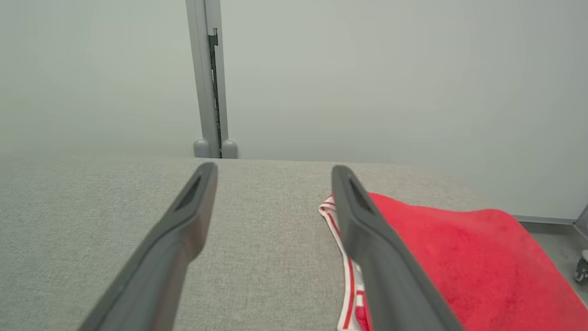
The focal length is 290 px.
**am i right that the point at (494,305) is further from camera than the point at (325,9)
Answer yes or no.**
No

**Need depth of the point at (544,77) from the camera.**
Roughly 60.8 centimetres

**what's the real distance the point at (94,121) to the point at (325,9)**
Roughly 58.7 centimetres

**Which object has the greater depth, the point at (360,203) or the point at (423,71)?**
The point at (423,71)

**Find the depth of the point at (80,92).**
Roughly 62.5 centimetres

**How far away from the viewer does the point at (94,121) sit?**
Roughly 66.5 centimetres

